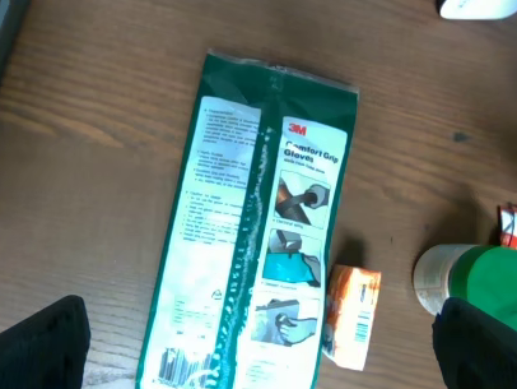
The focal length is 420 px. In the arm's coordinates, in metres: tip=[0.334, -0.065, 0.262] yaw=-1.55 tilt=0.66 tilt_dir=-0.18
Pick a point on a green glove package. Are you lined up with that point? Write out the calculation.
Green glove package: pixel (232, 343)
Going straight down, the gripper lands at: (211, 272)
Gap right in the image ≈ 0.018 m
Gap up in the image ≈ -0.052 m
Image right, in the arm's axes = (cos(yaw), sin(yaw)) = (cos(-1.55), sin(-1.55)) = (0.021, -1.000)
Image up, in the arm's axes = (-sin(yaw), cos(yaw)) = (1.000, 0.021)
Move = gap right × image right + gap up × image up = 0.018 × (0.021, -1.000) + (-0.052) × (1.000, 0.021) = (-0.052, -0.019) m
New position = tip + move = (0.334, -0.065) + (-0.052, -0.019) = (0.282, -0.084) m
Distance to move = √((-0.052)² + (-0.019)²) = 0.055 m
Lined up (within 0.02 m)? 0.055 ≥ 0.02, so no
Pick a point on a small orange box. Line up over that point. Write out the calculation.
Small orange box: pixel (353, 292)
Going straight down, the gripper lands at: (211, 272)
Gap right in the image ≈ 0.110 m
Gap up in the image ≈ -0.014 m
Image right, in the arm's axes = (cos(yaw), sin(yaw)) = (cos(-1.55), sin(-1.55)) = (0.021, -1.000)
Image up, in the arm's axes = (-sin(yaw), cos(yaw)) = (1.000, 0.021)
Move = gap right × image right + gap up × image up = 0.110 × (0.021, -1.000) + (-0.014) × (1.000, 0.021) = (-0.012, -0.110) m
New position = tip + move = (0.334, -0.065) + (-0.012, -0.110) = (0.322, -0.175) m
Distance to move = √((-0.012)² + (-0.110)²) = 0.111 m
Already lined up (within 0.02 m)? 0.111 ≥ 0.02, so no
